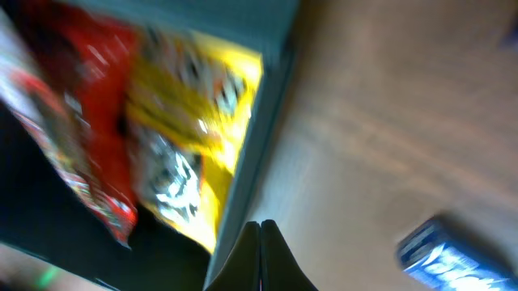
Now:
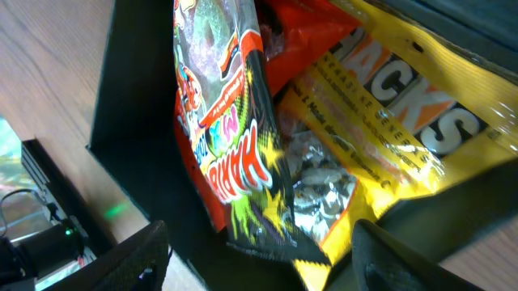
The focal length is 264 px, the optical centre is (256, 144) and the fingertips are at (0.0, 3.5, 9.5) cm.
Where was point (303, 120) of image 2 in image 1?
[142, 121]
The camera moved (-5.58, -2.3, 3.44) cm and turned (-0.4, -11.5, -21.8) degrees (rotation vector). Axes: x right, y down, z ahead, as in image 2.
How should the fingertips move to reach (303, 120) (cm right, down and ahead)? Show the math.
Same point in image 1: (142, 121)
Lens distortion: small
With the camera's turn undone = (142, 121) rotated by (0.4, 11.5, 21.8) degrees = (215, 92)
Parallax in x = 215 - 303 = -88 px
Pixels from centre = 215 - 256 = -41 px
Depth = (focal length · move right - pixels from centre · move ahead) / parallax = (264 · (-5.58) - (-41) · 3.44) / (-88) = (-1473.12 - (-141.04)) / (-88) = -1332.08 / (-88) = 15.1 cm
Right of the camera = (x - centre x) · depth / focal length = (303 - 256) · 15.1 / 264 = 2.7 cm
Down from the camera = (y - centre y) · depth / focal length = (120 - 144) · 15.1 / 264 = -1.4 cm
From the fingertips = (right, down, depth) - fingertips = (2.7, -1.4, 15.1) - (0.0, 3.5, 9.5) = (2.7, -4.9, 5.6) cm
If I closed now, would that point be between the fingertips? no
